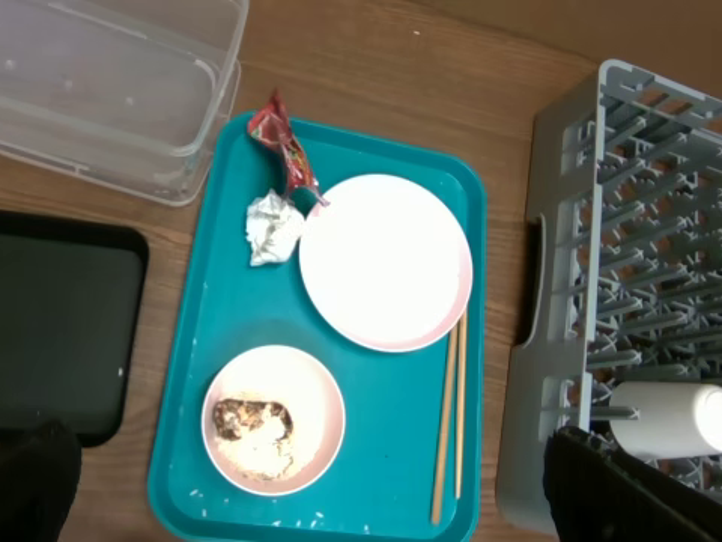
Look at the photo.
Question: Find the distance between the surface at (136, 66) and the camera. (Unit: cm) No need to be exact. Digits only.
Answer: 49

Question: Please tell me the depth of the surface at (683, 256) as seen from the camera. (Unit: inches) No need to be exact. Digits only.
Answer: 25

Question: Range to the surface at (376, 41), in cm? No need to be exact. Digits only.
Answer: 60

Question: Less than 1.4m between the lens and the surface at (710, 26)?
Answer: Yes.

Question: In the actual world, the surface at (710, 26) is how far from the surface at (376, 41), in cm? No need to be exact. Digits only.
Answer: 40

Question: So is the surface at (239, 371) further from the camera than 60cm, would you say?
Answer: No.

